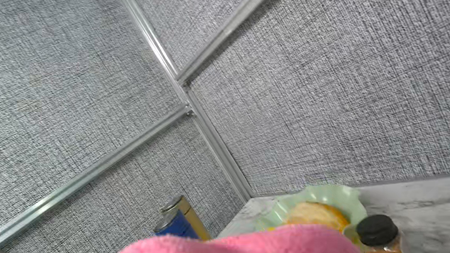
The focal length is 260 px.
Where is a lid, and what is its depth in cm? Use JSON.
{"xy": [377, 229], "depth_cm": 32.3}
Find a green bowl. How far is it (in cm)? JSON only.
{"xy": [338, 195], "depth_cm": 53.4}
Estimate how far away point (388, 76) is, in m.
0.488
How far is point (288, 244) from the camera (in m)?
0.075
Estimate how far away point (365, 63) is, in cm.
50.5
